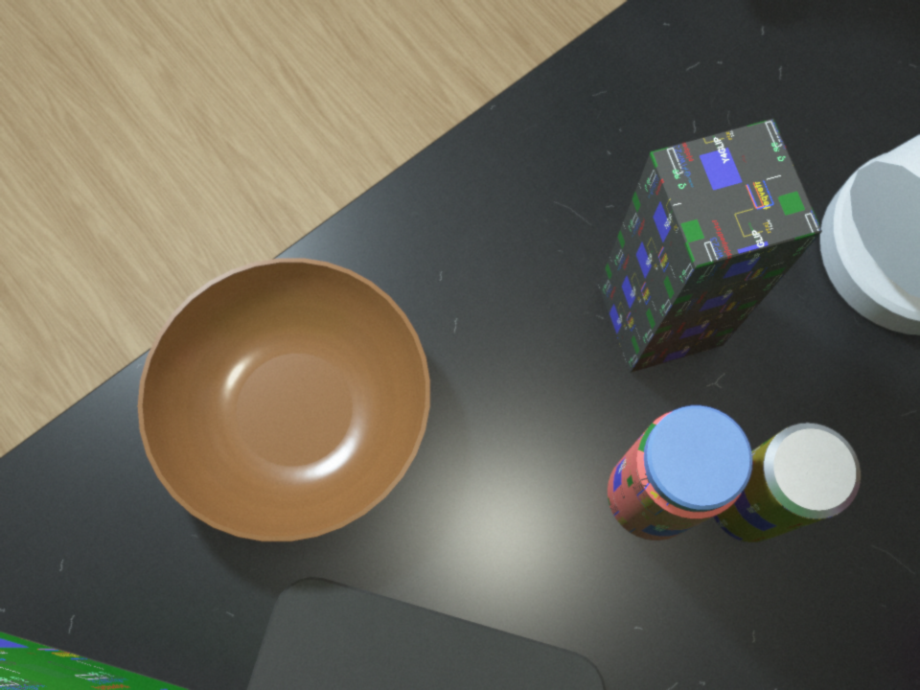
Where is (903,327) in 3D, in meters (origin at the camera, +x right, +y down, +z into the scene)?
(0.308, -0.012, 0.706)

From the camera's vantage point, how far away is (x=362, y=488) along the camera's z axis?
0.661 metres

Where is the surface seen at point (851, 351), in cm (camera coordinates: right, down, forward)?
(27.6, 0.4, 71.5)

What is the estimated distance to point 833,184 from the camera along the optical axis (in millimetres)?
752

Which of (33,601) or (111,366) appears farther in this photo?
(111,366)

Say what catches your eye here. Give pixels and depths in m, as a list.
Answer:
- box (704, 242): 0.518 m
- bowl (284, 400): 0.699 m

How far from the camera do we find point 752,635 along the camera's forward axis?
25.94 inches

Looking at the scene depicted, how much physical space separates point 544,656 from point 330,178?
1.119 metres

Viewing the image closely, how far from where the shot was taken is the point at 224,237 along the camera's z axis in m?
1.598

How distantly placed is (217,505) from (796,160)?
1.593ft

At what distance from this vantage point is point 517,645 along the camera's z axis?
2.123ft

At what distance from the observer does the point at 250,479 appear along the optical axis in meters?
0.679

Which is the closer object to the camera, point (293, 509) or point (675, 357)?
point (293, 509)

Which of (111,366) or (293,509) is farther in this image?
(111,366)

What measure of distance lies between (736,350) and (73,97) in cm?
133.1

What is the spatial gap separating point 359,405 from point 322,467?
4.9cm

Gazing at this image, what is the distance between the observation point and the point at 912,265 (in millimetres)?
648

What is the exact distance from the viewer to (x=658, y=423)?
556 millimetres
